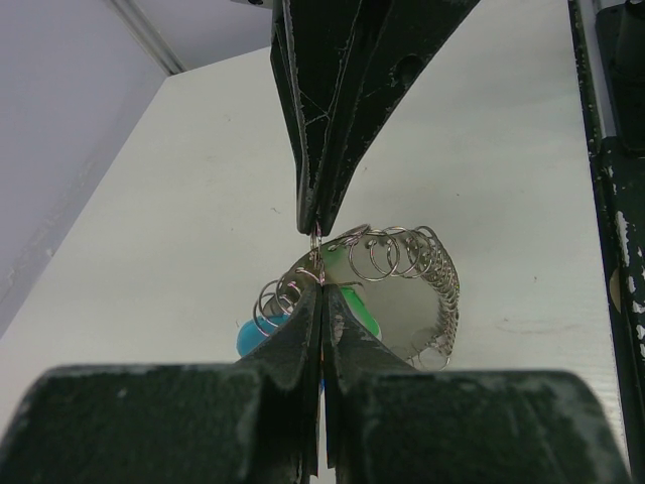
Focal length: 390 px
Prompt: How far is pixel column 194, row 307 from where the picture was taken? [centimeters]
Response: 41.8 cm

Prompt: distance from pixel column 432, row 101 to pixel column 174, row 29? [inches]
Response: 22.9 in

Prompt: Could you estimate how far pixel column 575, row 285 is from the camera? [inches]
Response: 11.0 in

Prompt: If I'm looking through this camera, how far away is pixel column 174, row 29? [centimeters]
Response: 75.7 cm

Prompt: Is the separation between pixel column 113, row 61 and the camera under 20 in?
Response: no

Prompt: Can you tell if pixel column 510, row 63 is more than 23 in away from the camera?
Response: no

